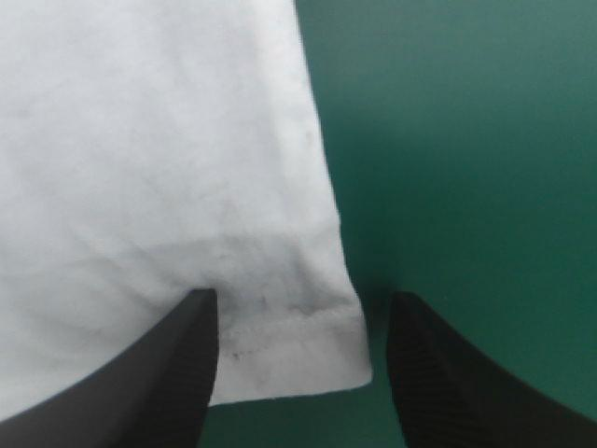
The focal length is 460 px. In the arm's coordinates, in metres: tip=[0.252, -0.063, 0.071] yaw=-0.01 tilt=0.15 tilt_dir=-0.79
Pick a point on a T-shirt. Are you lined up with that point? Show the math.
T-shirt: pixel (289, 355)
Where the gripper would land: (302, 323)
Gap right in the image ≈ -0.003 m
Gap up in the image ≈ -0.010 m
Image right, in the arm's axes = (cos(yaw), sin(yaw)) = (cos(-0.01), sin(-0.01)) = (1.000, -0.010)
Image up, in the arm's axes = (-sin(yaw), cos(yaw)) = (0.010, 1.000)
Move = gap right * image right + gap up * image up = -0.003 * (1.000, -0.010) + (-0.010) * (0.010, 1.000) = (-0.003, -0.010) m
Goal = tip + move = (0.252, -0.063) + (-0.003, -0.010) = (0.249, -0.073) m
Distance to move = sqrt((-0.003)^2 + (-0.010)^2) = 0.010 m
Lined up (within 0.02 m)? 0.010 < 0.02, so yes
